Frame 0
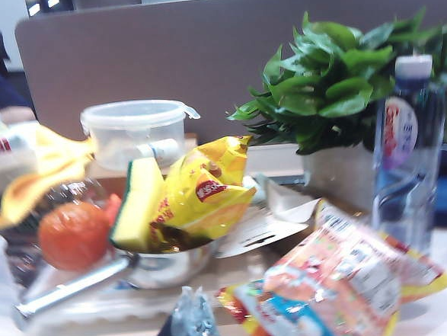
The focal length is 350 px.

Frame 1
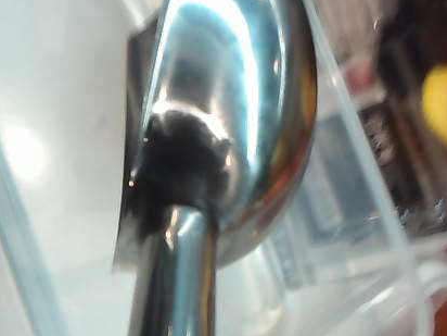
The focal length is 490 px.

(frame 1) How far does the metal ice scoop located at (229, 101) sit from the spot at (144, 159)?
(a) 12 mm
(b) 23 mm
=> b
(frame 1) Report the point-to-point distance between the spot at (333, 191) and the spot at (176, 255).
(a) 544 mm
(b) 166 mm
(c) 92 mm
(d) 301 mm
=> b
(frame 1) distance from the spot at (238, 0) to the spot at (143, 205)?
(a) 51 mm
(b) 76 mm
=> a
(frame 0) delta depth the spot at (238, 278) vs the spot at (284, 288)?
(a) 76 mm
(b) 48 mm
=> a
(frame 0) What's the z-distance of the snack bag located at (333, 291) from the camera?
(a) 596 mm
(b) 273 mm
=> b
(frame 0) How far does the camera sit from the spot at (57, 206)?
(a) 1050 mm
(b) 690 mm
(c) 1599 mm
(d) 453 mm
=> d
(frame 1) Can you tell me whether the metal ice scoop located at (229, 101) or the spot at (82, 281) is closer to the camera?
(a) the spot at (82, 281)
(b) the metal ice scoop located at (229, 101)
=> b
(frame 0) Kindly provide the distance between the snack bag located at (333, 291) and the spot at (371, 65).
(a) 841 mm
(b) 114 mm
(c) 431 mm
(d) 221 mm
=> d
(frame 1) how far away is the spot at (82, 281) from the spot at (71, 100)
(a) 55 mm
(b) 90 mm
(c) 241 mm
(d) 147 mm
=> b
